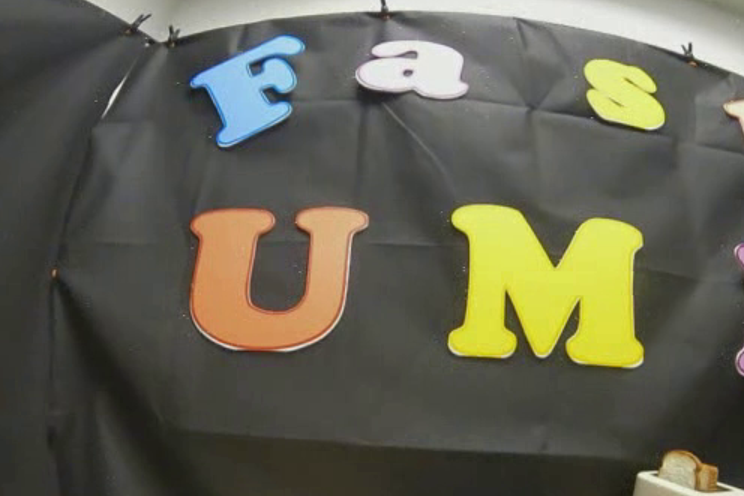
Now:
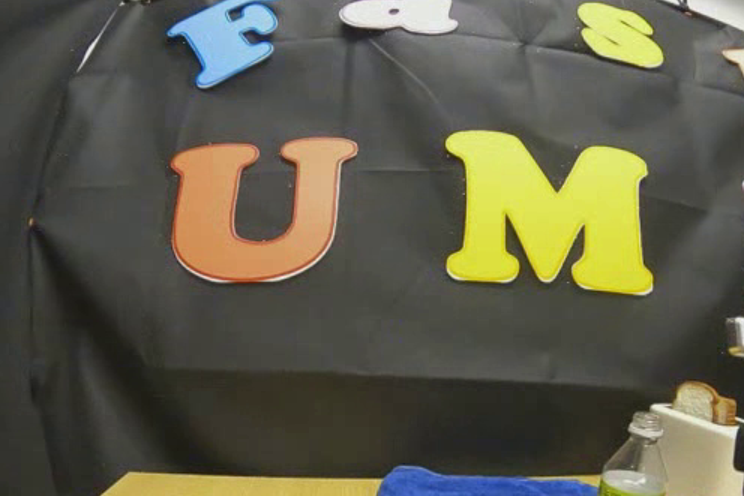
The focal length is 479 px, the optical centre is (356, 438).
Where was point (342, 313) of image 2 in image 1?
[349, 384]
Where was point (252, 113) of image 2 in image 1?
[270, 177]
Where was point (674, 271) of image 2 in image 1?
[664, 343]
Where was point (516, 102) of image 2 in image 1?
[520, 173]
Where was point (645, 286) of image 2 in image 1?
[636, 359]
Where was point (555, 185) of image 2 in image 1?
[554, 259]
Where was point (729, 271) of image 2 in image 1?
[718, 341]
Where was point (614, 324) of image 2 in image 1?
[605, 397]
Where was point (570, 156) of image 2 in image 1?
[569, 229]
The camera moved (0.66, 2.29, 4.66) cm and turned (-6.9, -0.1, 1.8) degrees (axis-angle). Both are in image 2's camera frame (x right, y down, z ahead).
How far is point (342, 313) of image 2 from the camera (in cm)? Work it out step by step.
Match in image 1: (349, 384)
Lens distortion: too large to triangulate
Depth ≈ 67.8 cm
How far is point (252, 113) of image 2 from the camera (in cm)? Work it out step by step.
Match in image 1: (270, 177)
Lens distortion: too large to triangulate
Depth ≈ 63.3 cm
